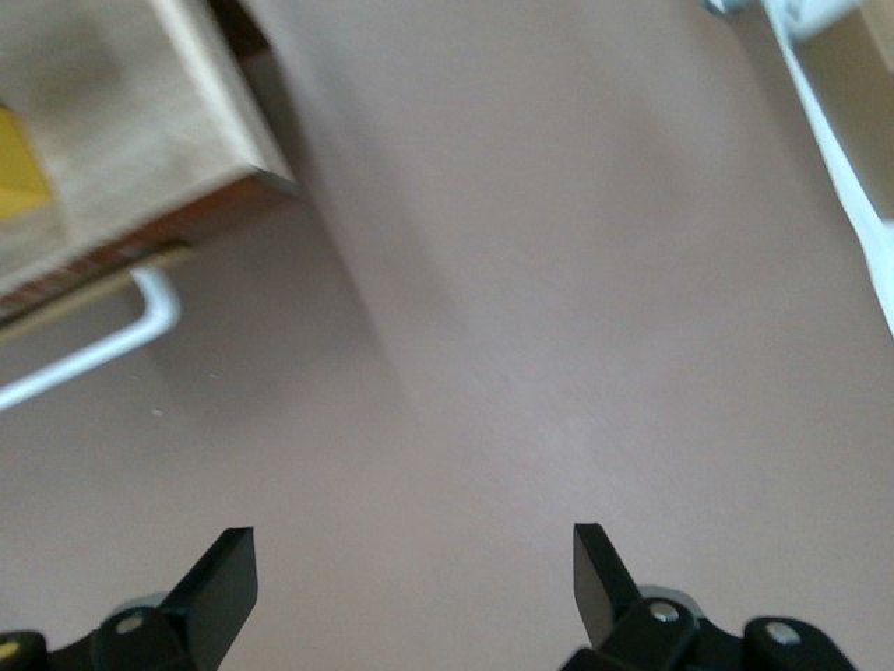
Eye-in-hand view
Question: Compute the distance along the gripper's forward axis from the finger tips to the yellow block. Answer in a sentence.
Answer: Projected onto the approach axis, the distance from the fingertips to the yellow block comes to 0.13 m.

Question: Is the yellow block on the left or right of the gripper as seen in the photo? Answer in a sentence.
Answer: The yellow block is positioned to the gripper's left.

